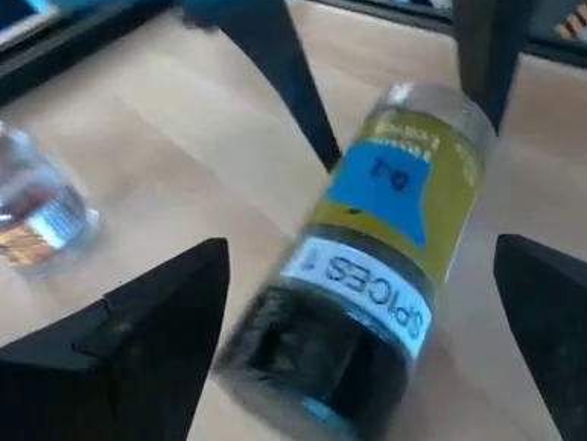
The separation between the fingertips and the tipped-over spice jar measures 10 mm.
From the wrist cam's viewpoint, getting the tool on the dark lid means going down.
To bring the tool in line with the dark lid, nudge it left.
